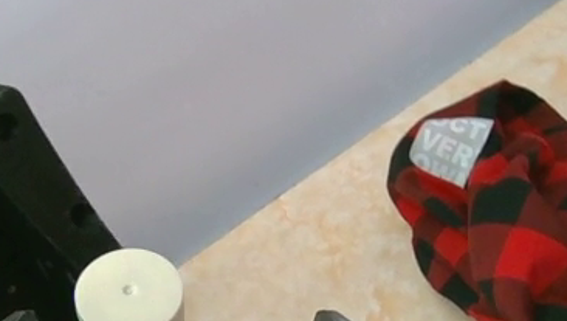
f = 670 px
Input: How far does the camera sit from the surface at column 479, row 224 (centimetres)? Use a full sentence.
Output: The distance between the lens and the surface at column 479, row 224 is 47.0 centimetres.
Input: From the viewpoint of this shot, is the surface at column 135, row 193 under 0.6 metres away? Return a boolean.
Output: False
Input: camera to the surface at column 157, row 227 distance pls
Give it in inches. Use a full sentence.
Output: From the viewpoint of this photo, the surface at column 157, row 227 is 29.0 inches away.
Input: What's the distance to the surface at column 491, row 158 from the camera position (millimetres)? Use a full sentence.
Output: The camera is separated from the surface at column 491, row 158 by 531 millimetres.
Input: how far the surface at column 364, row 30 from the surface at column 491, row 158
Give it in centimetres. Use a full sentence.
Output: From the surface at column 364, row 30 to the surface at column 491, row 158 it is 27.5 centimetres.
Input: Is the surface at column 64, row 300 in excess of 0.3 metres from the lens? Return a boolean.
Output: False
